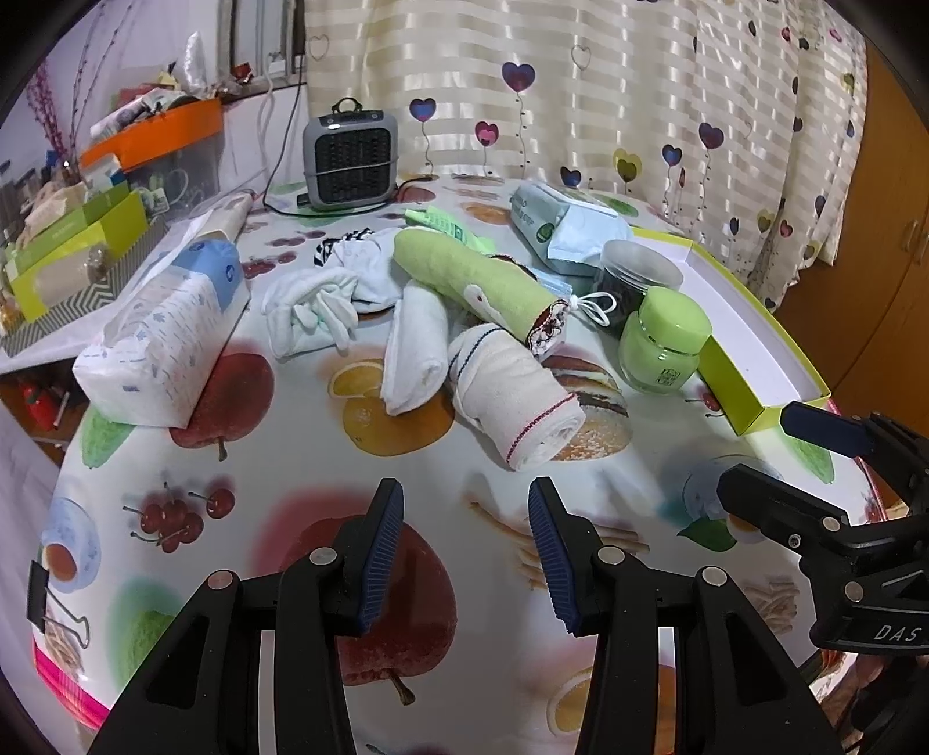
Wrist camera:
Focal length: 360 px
If the two were slid sideways, each keeping its distance from the camera, until they overlapped in the picture, which of the tissue pack located at column 175, row 355 or the small heater located at column 349, row 148 would be partly hidden?

the small heater

Should a planner that only sees the right half of the picture be able to grasp the tissue pack located at column 175, row 355?

no

Sliding the tissue pack located at column 175, row 355 away from the small heater located at column 349, row 148? Push it right or left, as the camera sees it?

left

